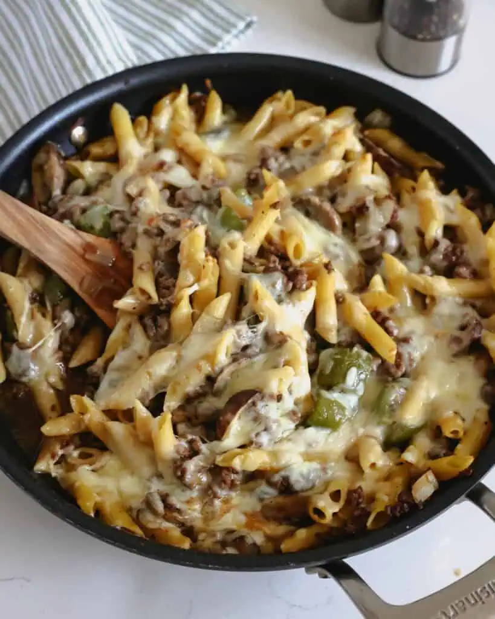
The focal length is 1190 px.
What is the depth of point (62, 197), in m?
0.659
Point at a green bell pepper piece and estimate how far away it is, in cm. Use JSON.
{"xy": [343, 367], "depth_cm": 59.4}
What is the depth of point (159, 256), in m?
0.623
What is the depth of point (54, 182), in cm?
65.9
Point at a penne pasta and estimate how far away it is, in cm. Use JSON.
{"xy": [231, 271], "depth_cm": 60.9}
